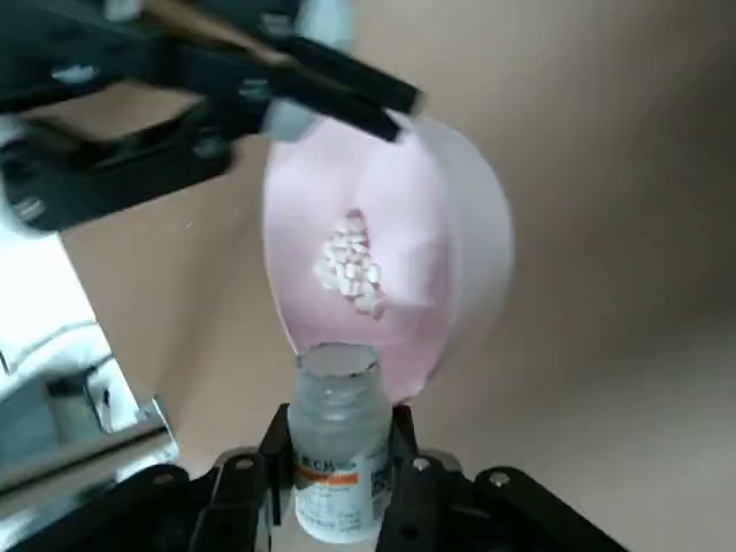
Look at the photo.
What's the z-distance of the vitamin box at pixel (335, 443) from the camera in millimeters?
122

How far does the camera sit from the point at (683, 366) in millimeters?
345

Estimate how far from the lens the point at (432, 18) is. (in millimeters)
413

